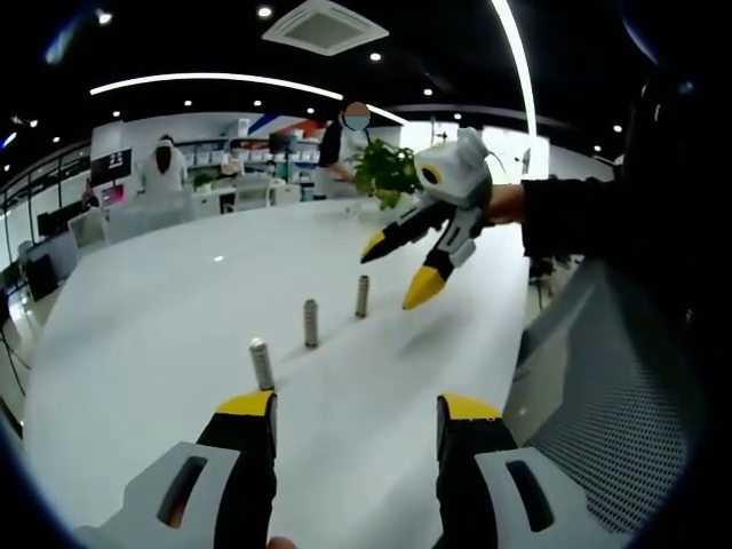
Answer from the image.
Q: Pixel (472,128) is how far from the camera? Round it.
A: About 20 centimeters.
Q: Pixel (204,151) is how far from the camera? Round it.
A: About 338 centimeters.
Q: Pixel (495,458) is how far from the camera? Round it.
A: About 5 centimeters.
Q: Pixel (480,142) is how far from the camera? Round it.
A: About 20 centimeters.
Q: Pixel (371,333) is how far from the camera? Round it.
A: About 30 centimeters.
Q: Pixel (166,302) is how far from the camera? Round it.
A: About 31 centimeters.
